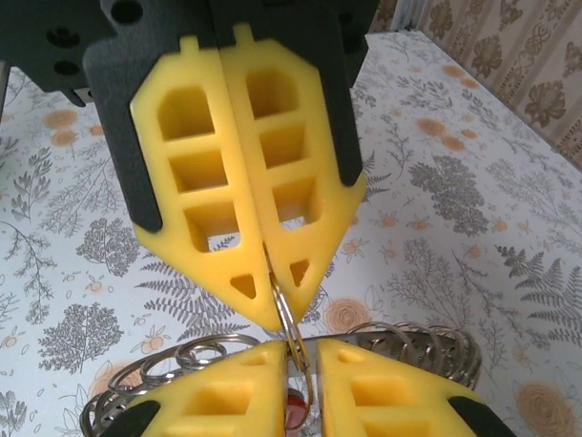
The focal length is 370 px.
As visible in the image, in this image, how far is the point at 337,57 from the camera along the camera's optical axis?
8.1 cm

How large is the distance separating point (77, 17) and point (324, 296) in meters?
0.301

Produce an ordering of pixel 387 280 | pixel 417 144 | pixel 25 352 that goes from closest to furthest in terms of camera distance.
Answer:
pixel 25 352 → pixel 387 280 → pixel 417 144

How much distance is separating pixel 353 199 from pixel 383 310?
0.282 metres

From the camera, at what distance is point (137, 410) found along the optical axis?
2.43 inches

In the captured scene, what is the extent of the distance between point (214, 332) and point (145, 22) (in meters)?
0.283

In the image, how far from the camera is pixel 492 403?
29.9 cm

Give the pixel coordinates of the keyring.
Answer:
(288, 322)

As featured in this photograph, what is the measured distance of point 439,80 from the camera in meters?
0.610

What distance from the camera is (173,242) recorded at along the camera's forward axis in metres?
0.081

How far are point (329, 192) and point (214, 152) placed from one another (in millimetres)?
27

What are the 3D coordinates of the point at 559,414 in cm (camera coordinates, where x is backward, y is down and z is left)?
(-29.7, 16.0, -21.9)

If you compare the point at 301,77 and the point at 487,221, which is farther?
the point at 487,221

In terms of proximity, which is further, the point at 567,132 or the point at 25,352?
the point at 567,132

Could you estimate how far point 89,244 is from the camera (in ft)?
1.198

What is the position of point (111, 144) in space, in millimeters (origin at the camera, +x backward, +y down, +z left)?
(-76, -15, 37)

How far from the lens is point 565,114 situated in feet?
1.737

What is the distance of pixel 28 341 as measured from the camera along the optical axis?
304mm
